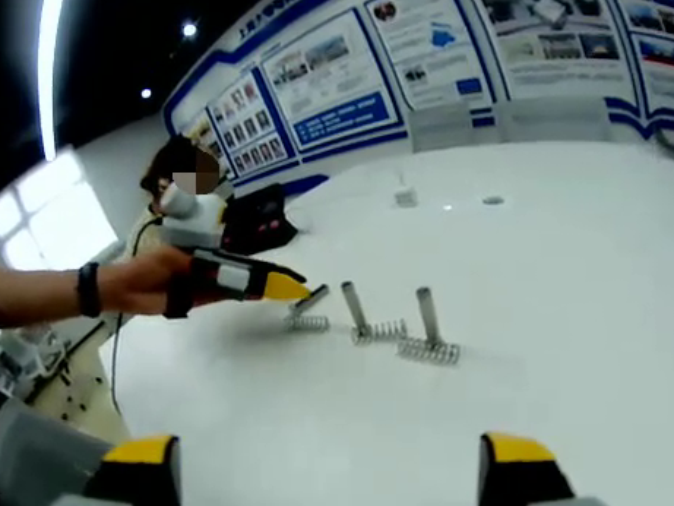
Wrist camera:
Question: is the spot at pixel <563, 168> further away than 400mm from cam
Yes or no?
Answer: Yes.

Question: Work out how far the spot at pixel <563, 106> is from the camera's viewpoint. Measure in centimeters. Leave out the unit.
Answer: 70.9

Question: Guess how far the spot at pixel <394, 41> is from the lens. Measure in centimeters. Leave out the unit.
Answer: 183.1

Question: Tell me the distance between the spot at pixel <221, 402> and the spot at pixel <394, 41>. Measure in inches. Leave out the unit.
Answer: 93.6

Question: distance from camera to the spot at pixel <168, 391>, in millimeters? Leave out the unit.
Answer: 314

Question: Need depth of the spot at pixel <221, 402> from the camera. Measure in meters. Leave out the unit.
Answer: 0.268

